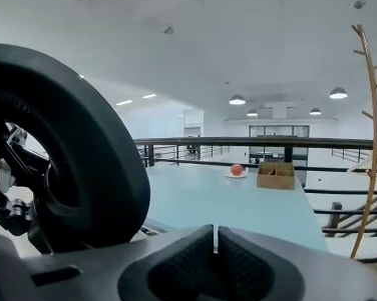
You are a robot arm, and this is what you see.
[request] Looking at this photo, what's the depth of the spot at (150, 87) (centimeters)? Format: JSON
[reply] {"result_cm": 370.8}
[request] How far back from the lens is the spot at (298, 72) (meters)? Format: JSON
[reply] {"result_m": 4.112}
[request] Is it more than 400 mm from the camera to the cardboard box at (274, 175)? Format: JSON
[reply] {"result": true}
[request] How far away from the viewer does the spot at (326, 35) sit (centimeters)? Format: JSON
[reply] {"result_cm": 219.8}
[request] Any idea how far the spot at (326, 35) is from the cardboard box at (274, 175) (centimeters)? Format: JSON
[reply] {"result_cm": 431.1}
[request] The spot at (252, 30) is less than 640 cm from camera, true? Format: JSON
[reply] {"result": true}
